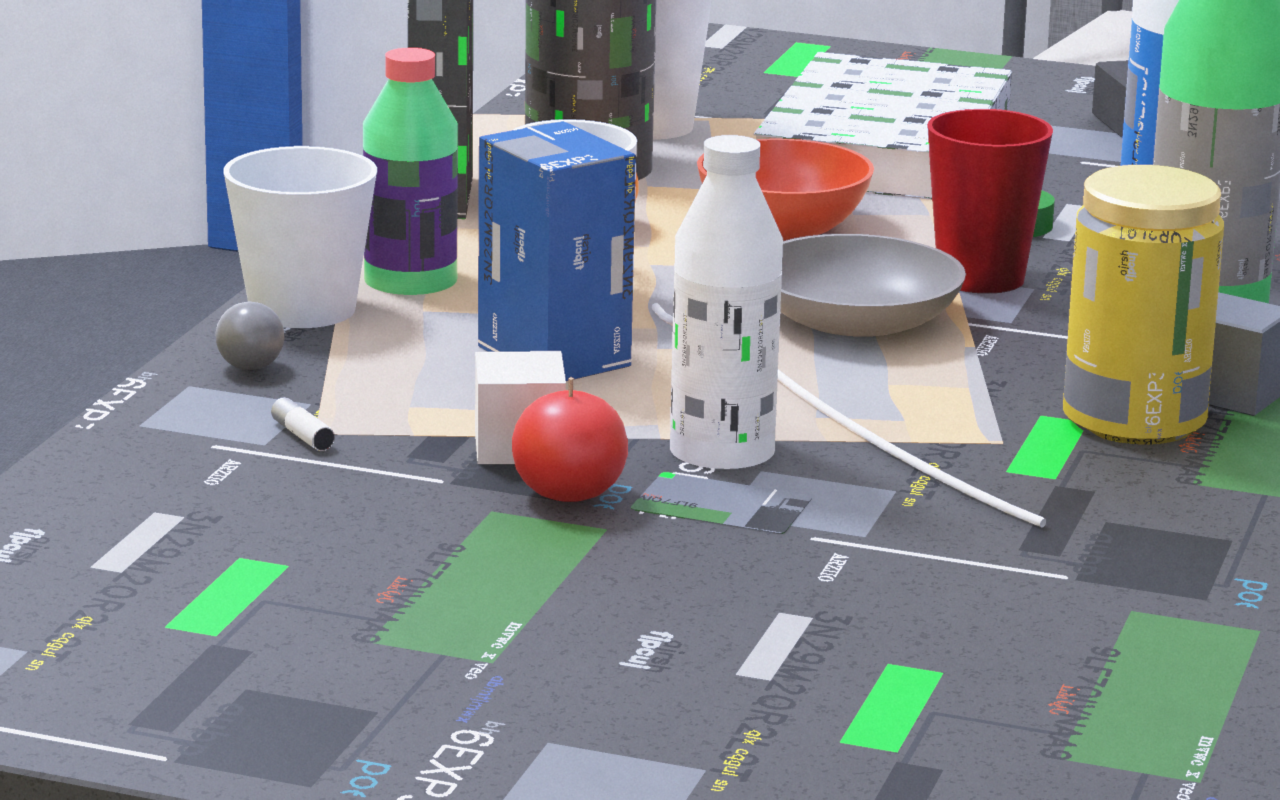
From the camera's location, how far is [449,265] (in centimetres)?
217.3

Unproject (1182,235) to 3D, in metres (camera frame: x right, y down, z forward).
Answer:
(0.297, -0.090, 1.920)

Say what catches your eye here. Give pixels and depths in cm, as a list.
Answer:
- card (722, 503): 187.5 cm

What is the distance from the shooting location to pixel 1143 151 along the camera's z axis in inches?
87.24

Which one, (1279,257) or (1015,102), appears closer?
(1279,257)

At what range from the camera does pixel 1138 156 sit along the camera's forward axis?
222.1 centimetres

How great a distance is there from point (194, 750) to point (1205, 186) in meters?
0.68

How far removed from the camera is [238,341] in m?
2.02

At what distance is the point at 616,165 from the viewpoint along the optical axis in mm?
2006

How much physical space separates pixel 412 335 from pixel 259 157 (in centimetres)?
14.9

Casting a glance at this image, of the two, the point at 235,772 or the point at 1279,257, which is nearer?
the point at 235,772

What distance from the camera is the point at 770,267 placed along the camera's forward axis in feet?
6.19

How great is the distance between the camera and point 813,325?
2096 mm

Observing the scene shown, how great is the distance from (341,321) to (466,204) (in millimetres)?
210

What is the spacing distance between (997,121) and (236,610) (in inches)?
27.31

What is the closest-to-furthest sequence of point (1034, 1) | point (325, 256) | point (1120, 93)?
point (325, 256) → point (1120, 93) → point (1034, 1)

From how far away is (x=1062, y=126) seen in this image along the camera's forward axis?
2.52 metres

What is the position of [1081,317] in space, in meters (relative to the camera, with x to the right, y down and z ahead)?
(0.246, -0.046, 1.957)
